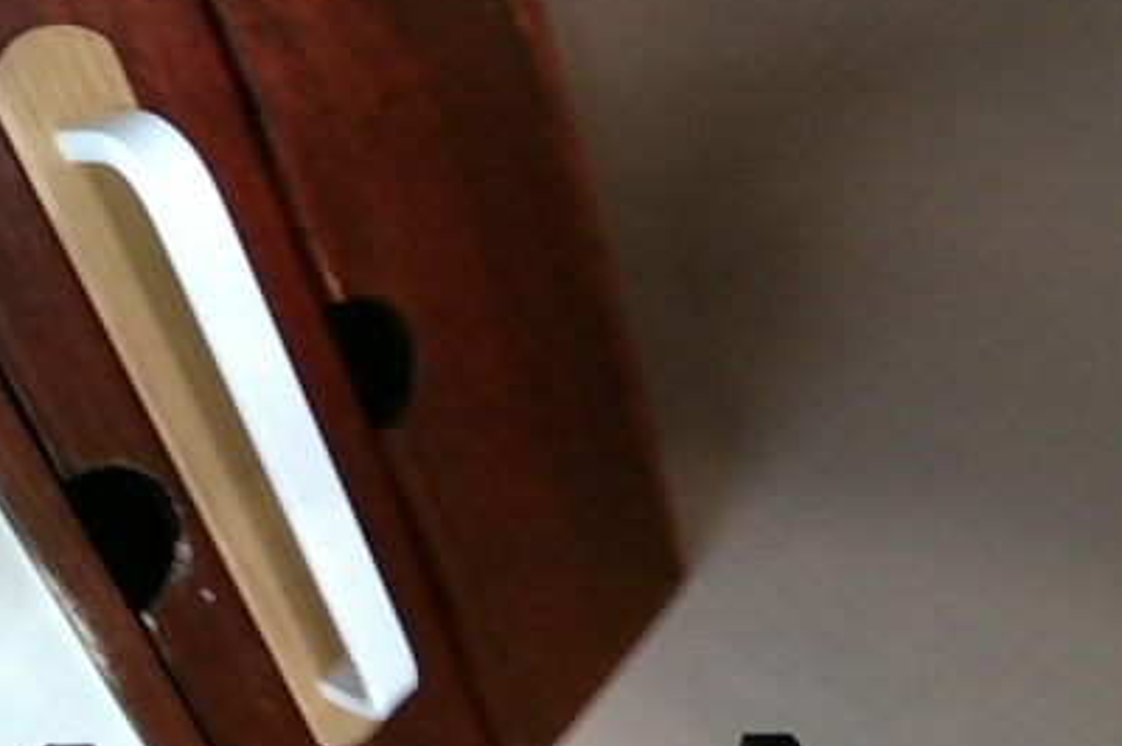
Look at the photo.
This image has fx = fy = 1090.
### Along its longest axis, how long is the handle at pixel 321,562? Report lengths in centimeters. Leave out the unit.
18.5

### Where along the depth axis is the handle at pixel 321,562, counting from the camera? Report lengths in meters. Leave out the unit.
0.261

